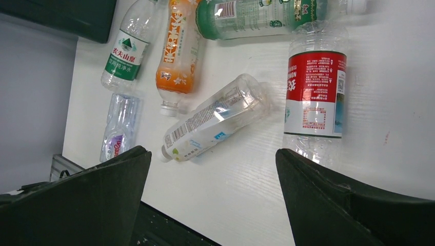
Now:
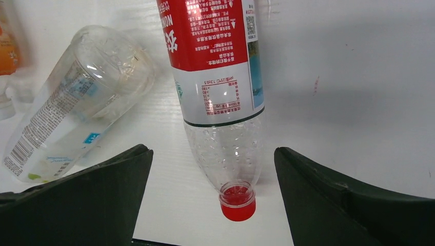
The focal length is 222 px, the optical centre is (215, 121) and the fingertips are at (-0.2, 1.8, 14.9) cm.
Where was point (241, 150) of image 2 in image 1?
[319, 157]
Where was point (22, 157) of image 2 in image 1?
[177, 136]
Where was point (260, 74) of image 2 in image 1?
[342, 114]
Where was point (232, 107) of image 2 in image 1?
[319, 126]
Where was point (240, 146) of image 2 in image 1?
[319, 154]
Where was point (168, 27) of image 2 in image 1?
[292, 78]
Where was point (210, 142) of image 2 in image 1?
[299, 146]
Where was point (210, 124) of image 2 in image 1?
[302, 133]
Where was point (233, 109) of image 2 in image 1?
[319, 127]
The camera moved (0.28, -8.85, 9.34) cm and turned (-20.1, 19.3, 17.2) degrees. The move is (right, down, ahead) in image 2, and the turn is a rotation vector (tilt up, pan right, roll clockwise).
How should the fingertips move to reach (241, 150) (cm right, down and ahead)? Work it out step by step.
Match in image 1: (319, 157)
Lens distortion: small
Without the rotation = (319, 157) rotated by (20.1, -19.3, -17.2) degrees = (233, 59)
Disparity in y = 59 - 150 = -91 px
Pixels from centre = 59 - 121 = -62 px
Depth = (focal length × move down - pixels from centre × move ahead) / disparity = (222 × (-8.85) - (-62) × 9.34) / (-91) = (-1964.7 - (-579.08)) / (-91) = -1385.62 / (-91) = 15.2 cm
Right of the camera = (x - centre x) × depth / focal length = (241 - 215) × 15.2 / 222 = 1.8 cm
Down from the camera = (y - centre y) × depth / focal length = (150 - 121) × 15.2 / 222 = 2.0 cm
From the fingertips = (right, down, depth) - fingertips = (1.8, 2.0, 15.2) - (-0.2, 1.8, 14.9) = (2.0, 0.2, 0.3) cm
Between the fingers? maybe
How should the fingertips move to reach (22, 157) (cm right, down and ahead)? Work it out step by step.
Match in image 1: (177, 136)
Lens distortion: small
Without the rotation = (177, 136) rotated by (20.1, -19.3, -17.2) degrees = (84, 79)
Disparity in y = 79 - 157 = -78 px
Pixels from centre = 79 - 121 = -42 px
Depth = (focal length × move down - pixels from centre × move ahead) / disparity = (222 × (-8.85) - (-42) × 9.34) / (-78) = (-1964.7 - (-392.28)) / (-78) = -1572.42 / (-78) = 20.2 cm
Right of the camera ≈ -17.8 cm
Down from the camera ≈ 3.3 cm
From the fingertips = (right, down, depth) - fingertips = (-17.8, 3.3, 20.2) - (-0.2, 1.8, 14.9) = (-17.6, 1.5, 5.3) cm
Between the fingers? no
